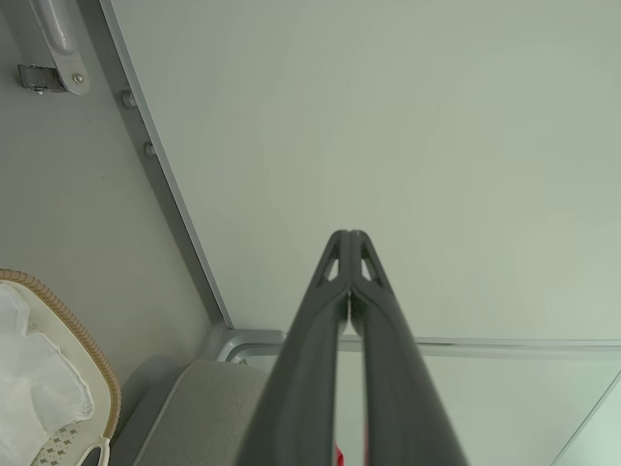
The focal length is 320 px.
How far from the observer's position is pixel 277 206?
2.253ft

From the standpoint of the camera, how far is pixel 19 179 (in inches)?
18.56

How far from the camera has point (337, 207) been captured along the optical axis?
2.174 ft

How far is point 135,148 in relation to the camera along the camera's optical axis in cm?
68.9

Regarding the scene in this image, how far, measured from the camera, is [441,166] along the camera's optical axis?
0.567 metres

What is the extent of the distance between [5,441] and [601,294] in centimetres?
108.8

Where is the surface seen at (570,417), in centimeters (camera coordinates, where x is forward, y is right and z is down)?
(94.3, 85.7, 61.6)

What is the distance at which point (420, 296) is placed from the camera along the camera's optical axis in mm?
762

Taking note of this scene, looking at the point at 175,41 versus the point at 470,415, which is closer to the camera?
the point at 175,41

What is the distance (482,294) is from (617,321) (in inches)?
14.15

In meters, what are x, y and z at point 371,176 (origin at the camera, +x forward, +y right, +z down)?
(0.609, 0.122, -0.113)

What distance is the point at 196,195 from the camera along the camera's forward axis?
707 millimetres

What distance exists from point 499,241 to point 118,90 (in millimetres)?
843

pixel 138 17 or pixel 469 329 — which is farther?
pixel 469 329

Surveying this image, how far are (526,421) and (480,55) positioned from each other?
1.157 metres

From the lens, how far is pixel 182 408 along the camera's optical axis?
25.32 inches

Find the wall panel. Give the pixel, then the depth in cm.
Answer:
(443, 162), 56.3 cm

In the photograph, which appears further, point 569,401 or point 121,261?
point 569,401
